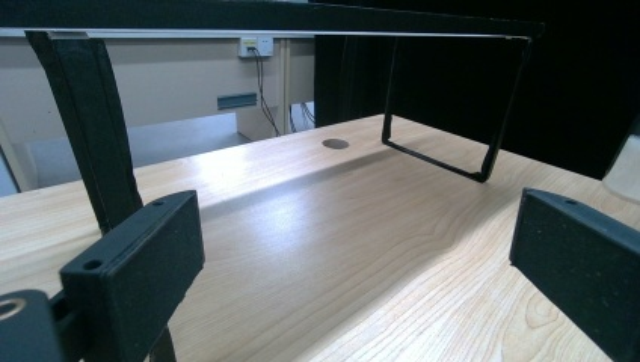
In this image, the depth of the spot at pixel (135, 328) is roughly 64 millimetres.
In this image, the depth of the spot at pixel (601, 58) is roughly 933 millimetres.
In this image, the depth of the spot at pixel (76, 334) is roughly 56 millimetres.
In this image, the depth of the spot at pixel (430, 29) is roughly 303 millimetres.
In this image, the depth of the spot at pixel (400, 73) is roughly 683 millimetres.
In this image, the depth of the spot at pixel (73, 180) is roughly 1744 millimetres.
